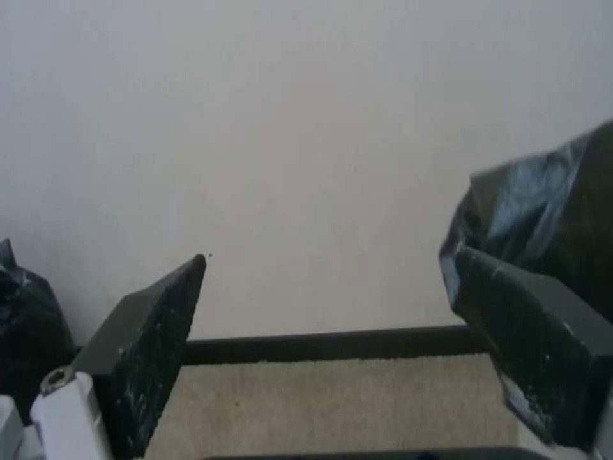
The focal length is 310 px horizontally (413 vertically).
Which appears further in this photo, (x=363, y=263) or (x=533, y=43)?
(x=363, y=263)

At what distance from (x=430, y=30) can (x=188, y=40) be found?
412 mm

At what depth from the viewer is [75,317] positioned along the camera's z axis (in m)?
0.78

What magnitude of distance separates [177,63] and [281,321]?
1.488 feet

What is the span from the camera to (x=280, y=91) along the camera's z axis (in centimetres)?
55.6

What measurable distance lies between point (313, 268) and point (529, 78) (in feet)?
1.52

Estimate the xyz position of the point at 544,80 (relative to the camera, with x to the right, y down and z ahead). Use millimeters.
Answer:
(399, -191, 511)

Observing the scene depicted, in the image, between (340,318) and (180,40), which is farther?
(340,318)

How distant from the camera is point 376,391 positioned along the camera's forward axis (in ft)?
2.03

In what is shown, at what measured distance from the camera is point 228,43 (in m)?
0.54

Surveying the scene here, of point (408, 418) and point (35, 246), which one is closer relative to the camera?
point (408, 418)

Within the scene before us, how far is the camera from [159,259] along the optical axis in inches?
27.48

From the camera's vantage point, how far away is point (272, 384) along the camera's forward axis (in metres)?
0.68

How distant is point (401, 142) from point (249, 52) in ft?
0.98

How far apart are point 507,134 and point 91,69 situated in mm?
765

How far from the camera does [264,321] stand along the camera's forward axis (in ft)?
2.39

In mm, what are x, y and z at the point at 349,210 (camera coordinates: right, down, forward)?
(87, -34, 617)

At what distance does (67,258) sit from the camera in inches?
28.14

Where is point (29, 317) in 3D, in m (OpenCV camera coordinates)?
(-0.535, 0.122, 0.595)

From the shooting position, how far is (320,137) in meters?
0.58

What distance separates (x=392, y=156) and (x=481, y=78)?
172mm
